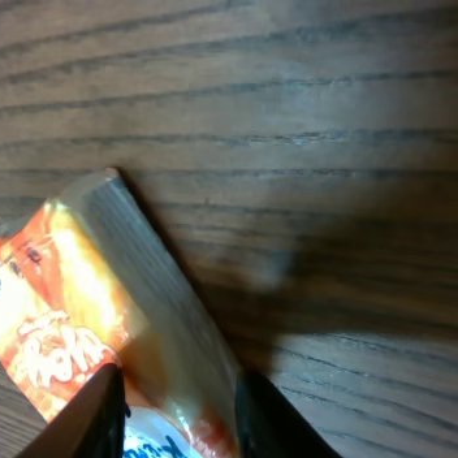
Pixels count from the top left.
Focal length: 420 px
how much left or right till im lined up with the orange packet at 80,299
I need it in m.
left 0.023

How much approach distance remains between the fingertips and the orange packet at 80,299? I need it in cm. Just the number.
0.8

